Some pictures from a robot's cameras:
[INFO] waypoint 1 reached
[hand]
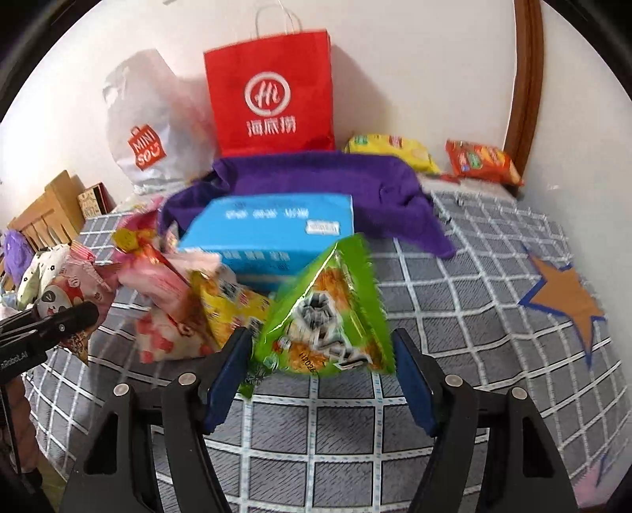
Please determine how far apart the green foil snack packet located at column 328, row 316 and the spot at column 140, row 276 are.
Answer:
16.8 centimetres
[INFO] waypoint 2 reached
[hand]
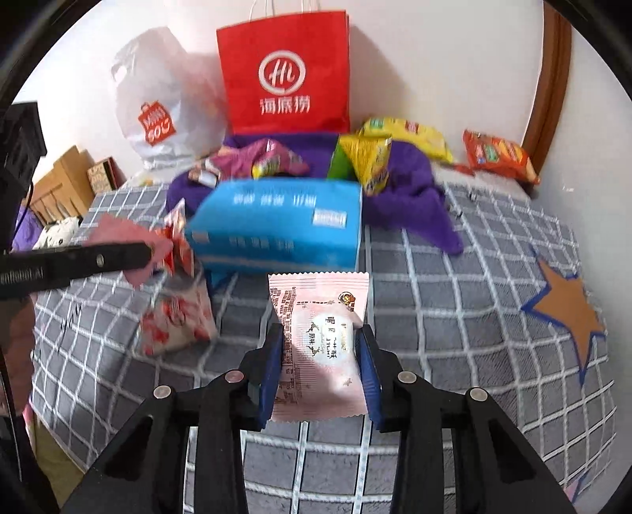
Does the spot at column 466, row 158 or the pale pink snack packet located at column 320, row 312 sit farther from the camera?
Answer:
the spot at column 466, row 158
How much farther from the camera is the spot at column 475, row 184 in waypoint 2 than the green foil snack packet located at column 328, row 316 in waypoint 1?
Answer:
25.6 centimetres
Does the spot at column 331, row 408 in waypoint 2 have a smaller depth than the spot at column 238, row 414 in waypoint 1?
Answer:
yes
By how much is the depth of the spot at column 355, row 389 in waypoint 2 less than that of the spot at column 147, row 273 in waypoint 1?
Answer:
6.5 centimetres
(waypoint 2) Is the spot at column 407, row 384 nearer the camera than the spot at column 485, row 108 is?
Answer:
yes
